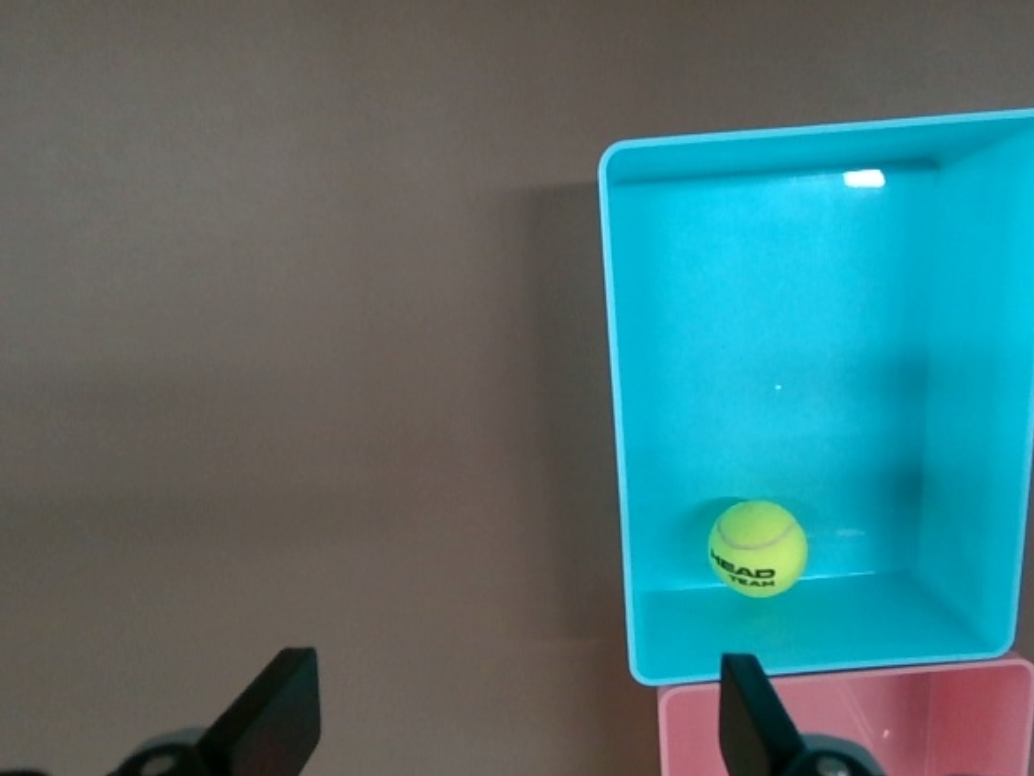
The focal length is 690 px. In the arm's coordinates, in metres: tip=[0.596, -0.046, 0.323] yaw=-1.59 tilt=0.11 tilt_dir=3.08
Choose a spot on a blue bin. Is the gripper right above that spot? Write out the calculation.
Blue bin: pixel (780, 329)
Where the gripper would land: (551, 399)
Offset right in the picture: about 0.159 m
Offset up in the picture: about 0.048 m
Picture right, in the arm's axes = (cos(yaw), sin(yaw)) = (cos(-1.59), sin(-1.59)) = (-0.019, -1.000)
Picture up, in the arm's axes = (-sin(yaw), cos(yaw)) = (1.000, -0.019)
Move = offset right * picture right + offset up * picture up = 0.159 * (-0.019, -1.000) + 0.048 * (1.000, -0.019) = (0.045, -0.160) m
Goal = tip + move = (0.596, -0.046) + (0.045, -0.160) = (0.641, -0.206) m
Length of the move = sqrt(0.045^2 + (-0.160)^2) = 0.166 m
Lined up (within 0.02 m)? 0.166 >= 0.02, so no
